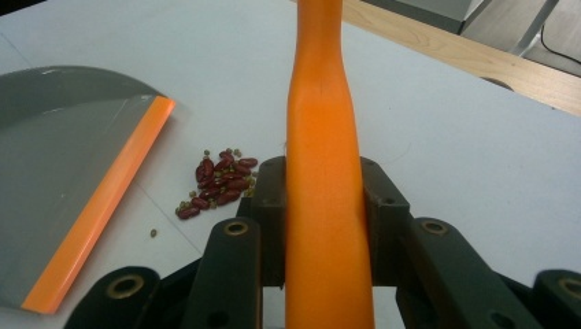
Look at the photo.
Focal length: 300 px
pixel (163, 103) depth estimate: 0.250 meters
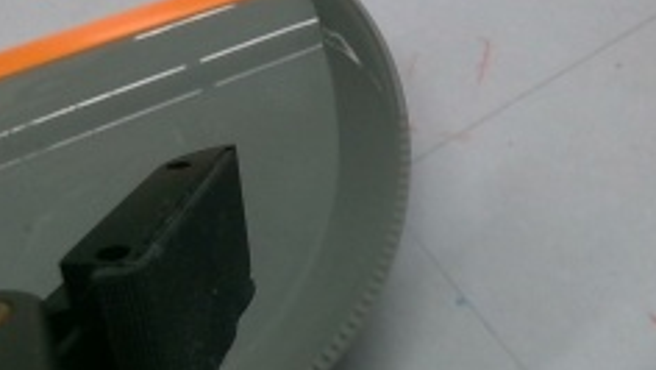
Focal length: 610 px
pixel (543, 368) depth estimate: 0.141 meters
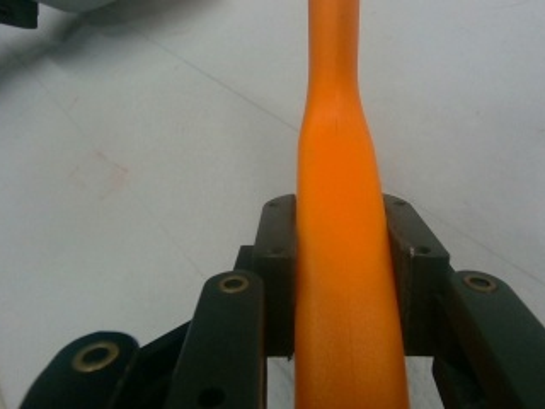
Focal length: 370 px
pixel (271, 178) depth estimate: 0.202 meters
